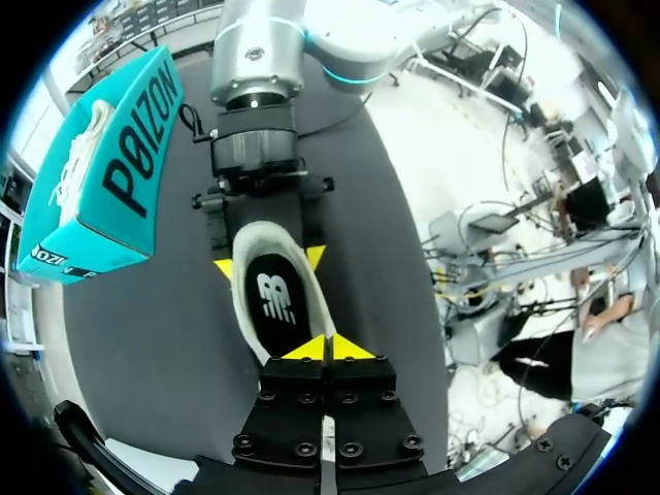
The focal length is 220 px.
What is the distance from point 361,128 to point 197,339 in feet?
1.420

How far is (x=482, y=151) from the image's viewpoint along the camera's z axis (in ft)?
5.335

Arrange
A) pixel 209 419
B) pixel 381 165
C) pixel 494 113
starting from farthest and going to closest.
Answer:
pixel 494 113 > pixel 381 165 > pixel 209 419

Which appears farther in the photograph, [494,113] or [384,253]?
[494,113]

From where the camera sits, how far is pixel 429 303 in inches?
11.66

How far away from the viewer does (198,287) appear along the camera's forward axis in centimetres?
24.2

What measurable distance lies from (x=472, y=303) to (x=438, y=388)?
861mm

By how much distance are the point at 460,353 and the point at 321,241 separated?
1.064 metres

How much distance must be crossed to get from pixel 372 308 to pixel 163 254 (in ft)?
0.991

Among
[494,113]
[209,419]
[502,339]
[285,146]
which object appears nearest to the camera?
[285,146]

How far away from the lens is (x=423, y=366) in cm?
27.1

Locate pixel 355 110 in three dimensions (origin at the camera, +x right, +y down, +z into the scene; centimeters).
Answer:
(4.7, -28.7, 36.8)

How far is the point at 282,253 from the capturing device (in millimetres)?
219

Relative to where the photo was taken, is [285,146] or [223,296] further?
[223,296]

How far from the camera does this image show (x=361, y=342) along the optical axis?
26.4 centimetres

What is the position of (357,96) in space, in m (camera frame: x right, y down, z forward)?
(0.056, -0.345, 0.384)

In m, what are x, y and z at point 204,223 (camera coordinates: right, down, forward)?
(-0.175, -0.042, 0.263)

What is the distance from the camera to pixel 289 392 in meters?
0.072

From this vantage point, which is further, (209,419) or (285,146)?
(209,419)

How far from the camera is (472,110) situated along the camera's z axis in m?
1.851

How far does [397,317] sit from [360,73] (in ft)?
1.081

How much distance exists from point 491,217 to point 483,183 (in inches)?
33.49

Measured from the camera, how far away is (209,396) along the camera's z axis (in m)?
0.207
